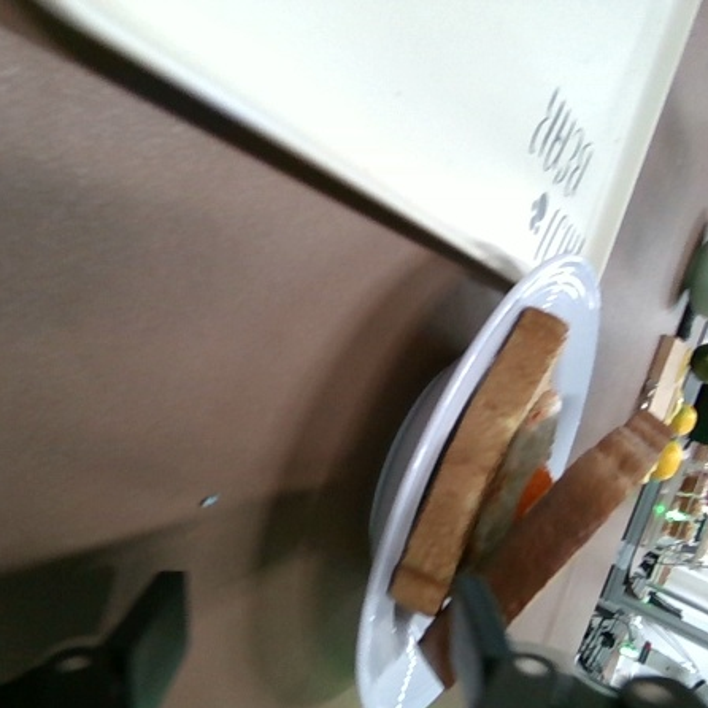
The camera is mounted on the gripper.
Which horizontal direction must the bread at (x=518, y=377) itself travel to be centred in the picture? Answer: left
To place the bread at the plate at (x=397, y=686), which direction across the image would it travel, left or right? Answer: left
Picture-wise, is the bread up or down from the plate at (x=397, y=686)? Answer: up
